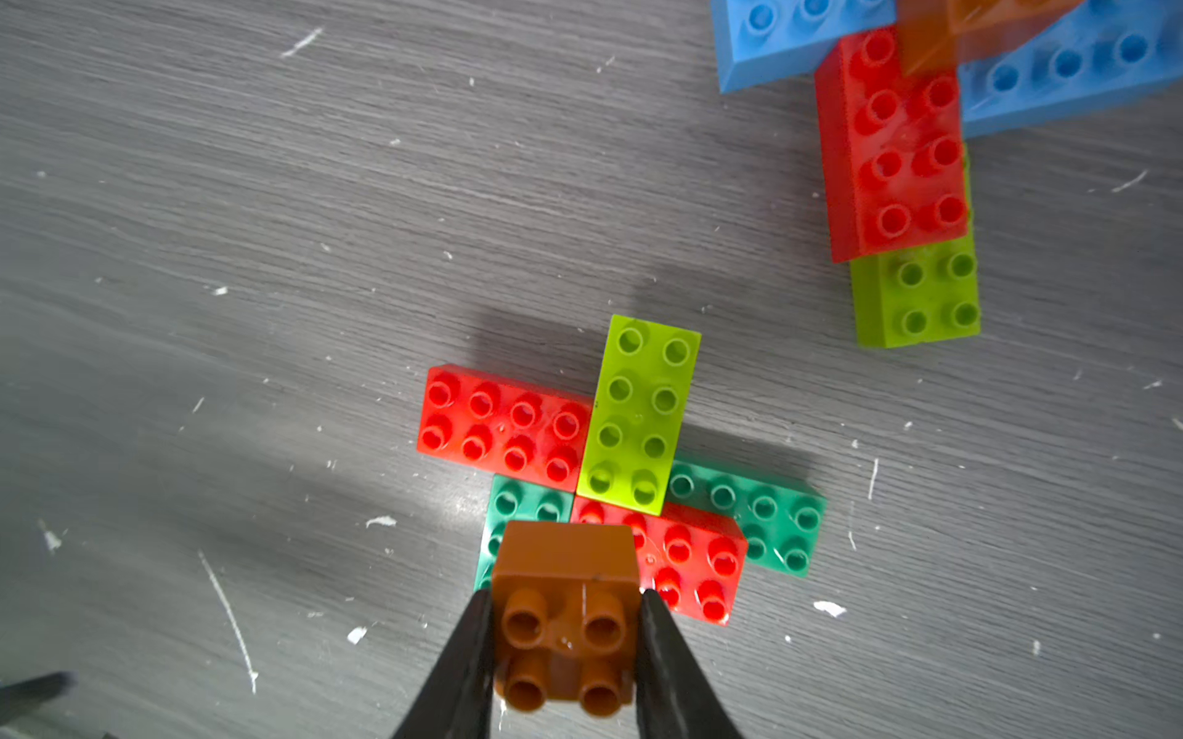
In a depth map from this camera where larger values mean farther, would the lime brick near (x=650, y=352) have a larger value than the small orange-brown square brick near (x=564, y=573)?
yes
After rotating the image 180 degrees, would the lime brick near (x=650, y=352) be shown higher than the small orange-brown square brick near (x=564, y=573)?
no
If someone said the small orange-brown square brick near (x=564, y=573) is nearer the camera than the lime brick near (x=650, y=352), would they be right or wrong?
right
